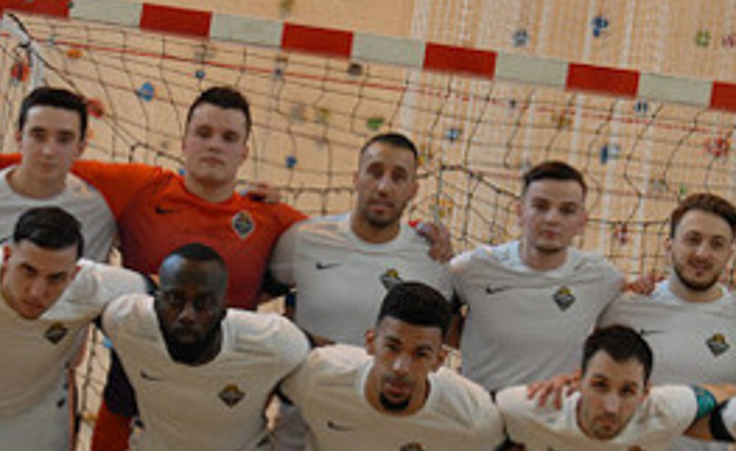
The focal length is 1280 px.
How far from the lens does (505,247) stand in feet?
12.7

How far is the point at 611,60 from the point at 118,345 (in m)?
3.88

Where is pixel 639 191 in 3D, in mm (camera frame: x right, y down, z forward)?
(1308, -158, 6259)

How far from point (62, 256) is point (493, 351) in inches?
51.8

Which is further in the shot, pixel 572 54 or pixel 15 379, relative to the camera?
pixel 572 54

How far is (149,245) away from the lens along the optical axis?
12.3 feet

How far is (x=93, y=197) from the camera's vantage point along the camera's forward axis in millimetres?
3761

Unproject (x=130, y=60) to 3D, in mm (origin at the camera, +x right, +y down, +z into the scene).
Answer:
(-1280, -884, 6880)

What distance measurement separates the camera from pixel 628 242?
6.25 meters

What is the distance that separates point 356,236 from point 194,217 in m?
0.48

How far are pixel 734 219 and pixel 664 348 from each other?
0.43 metres

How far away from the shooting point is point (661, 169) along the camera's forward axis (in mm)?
6396

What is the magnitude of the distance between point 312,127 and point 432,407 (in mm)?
4036

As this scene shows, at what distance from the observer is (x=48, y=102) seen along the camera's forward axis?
12.0 ft

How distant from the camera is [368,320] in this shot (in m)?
3.67

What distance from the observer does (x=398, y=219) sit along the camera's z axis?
150 inches

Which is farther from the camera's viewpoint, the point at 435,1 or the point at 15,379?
the point at 435,1

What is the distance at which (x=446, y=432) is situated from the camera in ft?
10.5

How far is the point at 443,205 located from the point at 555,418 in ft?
10.2

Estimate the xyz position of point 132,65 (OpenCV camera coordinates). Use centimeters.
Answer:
(-127, -86, 692)
